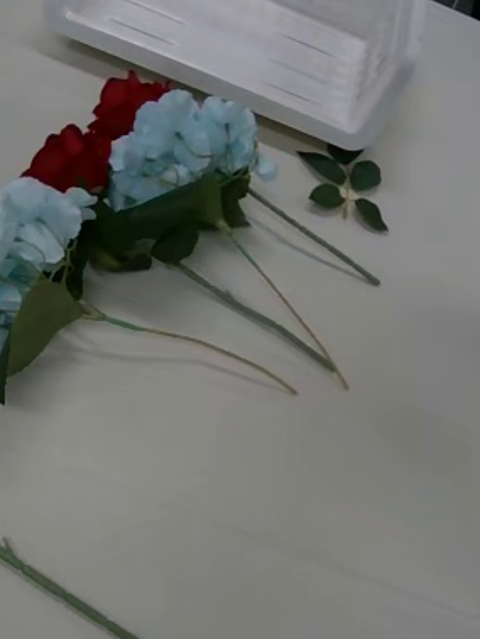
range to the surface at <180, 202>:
55 cm
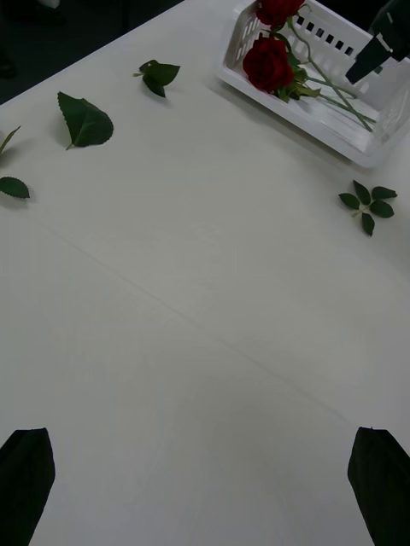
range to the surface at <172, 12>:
73 cm
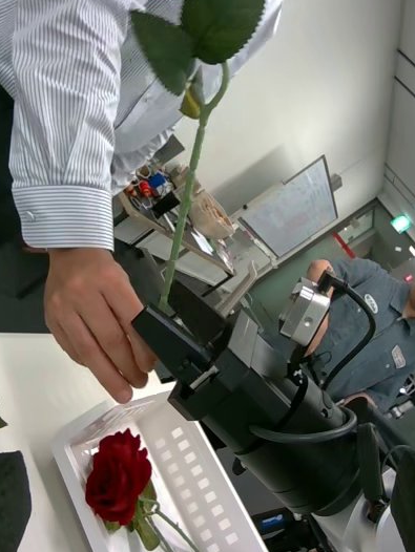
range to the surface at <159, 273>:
373 cm
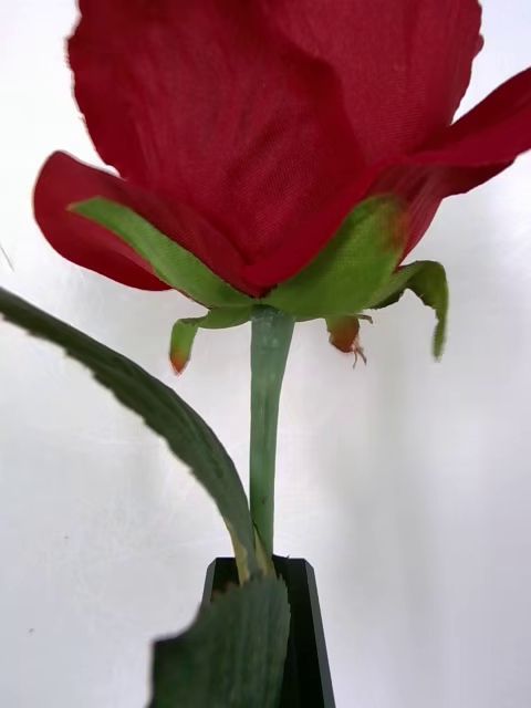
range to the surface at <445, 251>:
17 cm
